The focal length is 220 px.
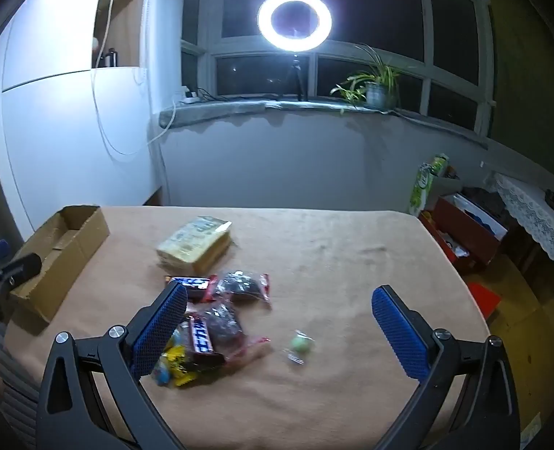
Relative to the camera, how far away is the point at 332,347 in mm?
213

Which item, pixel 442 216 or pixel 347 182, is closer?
pixel 442 216

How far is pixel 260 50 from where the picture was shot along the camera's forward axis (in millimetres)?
1149

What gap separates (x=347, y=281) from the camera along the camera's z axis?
0.976ft

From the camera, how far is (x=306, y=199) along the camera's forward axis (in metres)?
0.891

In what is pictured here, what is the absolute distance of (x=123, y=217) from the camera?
425 millimetres

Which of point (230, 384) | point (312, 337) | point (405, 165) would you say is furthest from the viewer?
point (405, 165)

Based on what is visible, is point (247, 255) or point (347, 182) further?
point (347, 182)

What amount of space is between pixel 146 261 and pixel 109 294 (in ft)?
0.288

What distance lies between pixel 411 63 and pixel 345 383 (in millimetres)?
1863

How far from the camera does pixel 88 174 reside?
44.6 centimetres

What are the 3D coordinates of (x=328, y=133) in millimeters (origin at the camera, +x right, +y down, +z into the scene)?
(186, -333, 752)

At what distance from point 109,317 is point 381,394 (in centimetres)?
33.8

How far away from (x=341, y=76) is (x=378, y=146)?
850mm

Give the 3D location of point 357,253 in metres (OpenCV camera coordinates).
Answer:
(0.130, 0.047, 0.345)

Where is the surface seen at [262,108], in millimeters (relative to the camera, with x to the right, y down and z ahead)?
(-51, -408, 709)

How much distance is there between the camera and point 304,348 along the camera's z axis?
214 mm

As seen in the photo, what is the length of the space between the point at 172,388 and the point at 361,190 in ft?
2.930

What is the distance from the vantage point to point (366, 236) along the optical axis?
385mm

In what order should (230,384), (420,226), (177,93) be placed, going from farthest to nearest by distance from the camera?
(177,93) → (420,226) → (230,384)

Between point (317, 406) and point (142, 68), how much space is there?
40.03 inches

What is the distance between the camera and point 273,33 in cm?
60.1

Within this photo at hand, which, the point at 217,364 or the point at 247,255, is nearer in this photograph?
the point at 217,364
